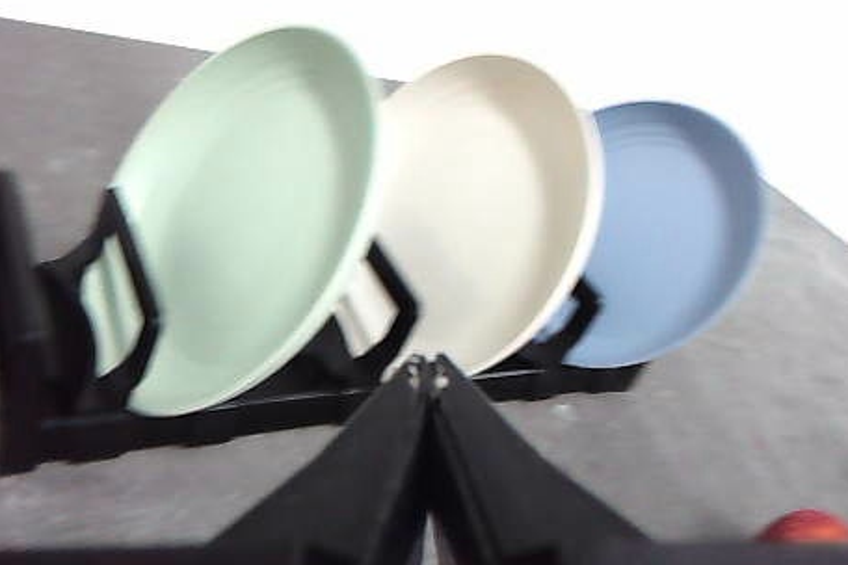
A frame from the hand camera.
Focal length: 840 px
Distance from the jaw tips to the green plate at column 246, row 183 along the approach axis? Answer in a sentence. The forward offset of the green plate at column 246, row 183 from the gripper's fingertips along the approach axis is 0.300 meters.
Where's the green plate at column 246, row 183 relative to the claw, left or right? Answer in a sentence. Compared with the jaws, the green plate at column 246, row 183 is off to the left.
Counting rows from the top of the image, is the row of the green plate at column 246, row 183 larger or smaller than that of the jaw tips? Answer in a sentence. The row number is smaller for the green plate at column 246, row 183.
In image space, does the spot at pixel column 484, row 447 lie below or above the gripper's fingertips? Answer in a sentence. In the 2D image, the spot at pixel column 484, row 447 is below the gripper's fingertips.
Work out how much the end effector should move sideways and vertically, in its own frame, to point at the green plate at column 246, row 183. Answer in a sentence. The in-plane displacement from the gripper axis to the green plate at column 246, row 183 amounts to 0.093 meters to the left and 0.067 meters down.
